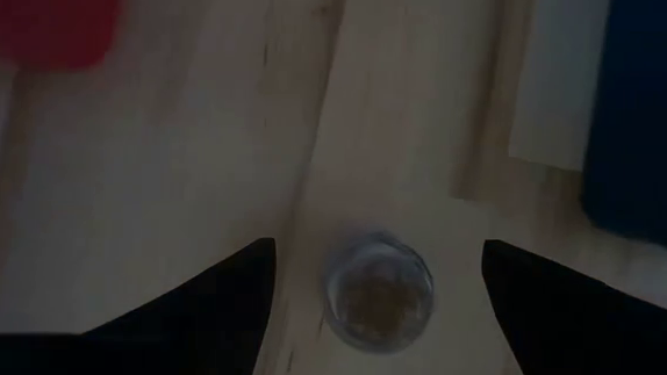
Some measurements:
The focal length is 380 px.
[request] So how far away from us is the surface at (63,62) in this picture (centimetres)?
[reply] ~18.1 centimetres
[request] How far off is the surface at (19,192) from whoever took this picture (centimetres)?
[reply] ~17.9 centimetres
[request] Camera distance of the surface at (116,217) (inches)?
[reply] ~7.1 inches
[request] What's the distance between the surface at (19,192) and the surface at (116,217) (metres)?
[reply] ~0.046 metres
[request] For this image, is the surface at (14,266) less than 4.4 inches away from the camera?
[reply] no
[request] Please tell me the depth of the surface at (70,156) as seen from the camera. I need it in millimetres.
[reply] ~181 millimetres
